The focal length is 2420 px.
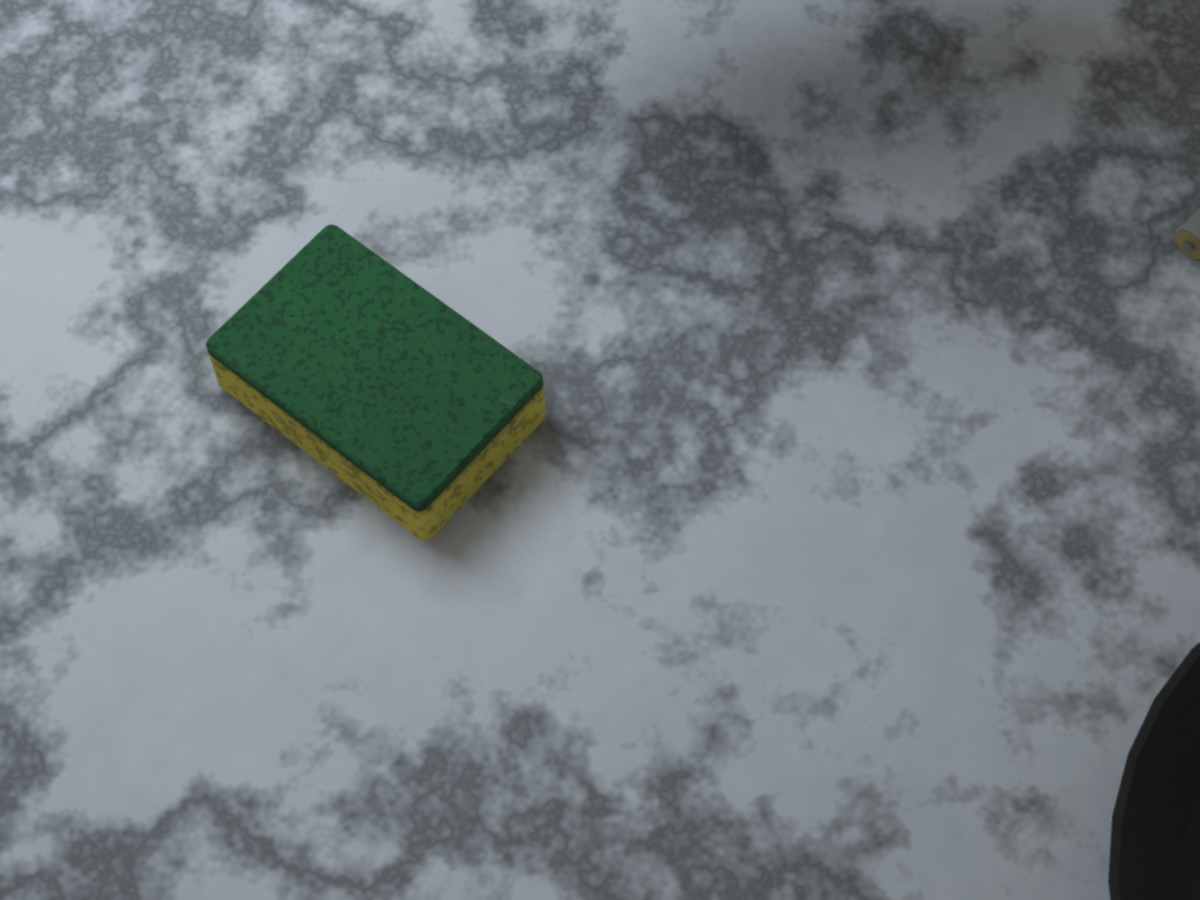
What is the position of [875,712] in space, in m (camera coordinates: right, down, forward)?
(0.091, 0.087, 0.801)

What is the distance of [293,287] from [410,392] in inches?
2.38

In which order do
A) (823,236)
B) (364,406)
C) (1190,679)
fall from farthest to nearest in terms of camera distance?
(823,236) > (364,406) > (1190,679)

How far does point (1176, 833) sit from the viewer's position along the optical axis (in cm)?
76.9

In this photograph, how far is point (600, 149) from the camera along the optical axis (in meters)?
0.908

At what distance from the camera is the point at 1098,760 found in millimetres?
791

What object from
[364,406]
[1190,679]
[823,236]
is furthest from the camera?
[823,236]

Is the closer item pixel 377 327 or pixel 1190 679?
pixel 1190 679

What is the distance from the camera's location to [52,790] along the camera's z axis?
794 millimetres

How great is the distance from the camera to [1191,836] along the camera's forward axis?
77.5 centimetres

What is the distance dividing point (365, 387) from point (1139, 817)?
0.963 feet

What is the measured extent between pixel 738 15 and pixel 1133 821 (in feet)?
1.182

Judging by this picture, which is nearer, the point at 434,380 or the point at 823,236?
the point at 434,380

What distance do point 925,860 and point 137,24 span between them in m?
0.443

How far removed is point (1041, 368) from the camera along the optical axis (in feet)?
2.824

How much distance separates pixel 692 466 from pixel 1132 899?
0.215 m

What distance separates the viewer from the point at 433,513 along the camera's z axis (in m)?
0.820

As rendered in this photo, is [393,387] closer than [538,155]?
Yes

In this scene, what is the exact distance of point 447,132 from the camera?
0.913 metres

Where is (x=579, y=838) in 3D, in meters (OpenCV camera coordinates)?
(-0.007, 0.126, 0.782)

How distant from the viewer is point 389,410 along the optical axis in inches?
32.45

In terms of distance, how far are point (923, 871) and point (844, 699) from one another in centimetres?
6.3

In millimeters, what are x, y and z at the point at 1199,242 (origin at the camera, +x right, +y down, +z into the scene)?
(216, -75, 869)
